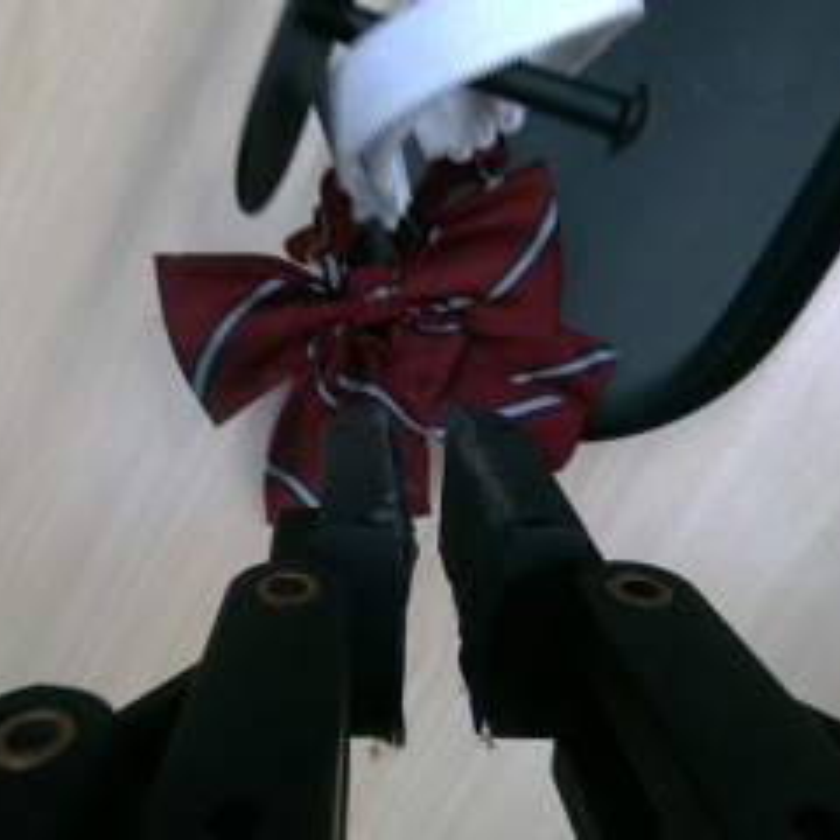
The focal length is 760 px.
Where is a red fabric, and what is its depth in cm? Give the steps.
Location: (425, 330)
Opposite edges: (204, 403), (558, 280)
Size in the image = sqrt((558 - 204)**2 + (403 - 280)**2) = 375 px
Physical size ~ 12.0 cm
Depth = focal length * physical size / size in the image = 760 * 12.0 / 375 = 24.3 cm
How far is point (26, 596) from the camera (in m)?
0.325
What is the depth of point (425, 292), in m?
0.235
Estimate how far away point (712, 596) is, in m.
0.277
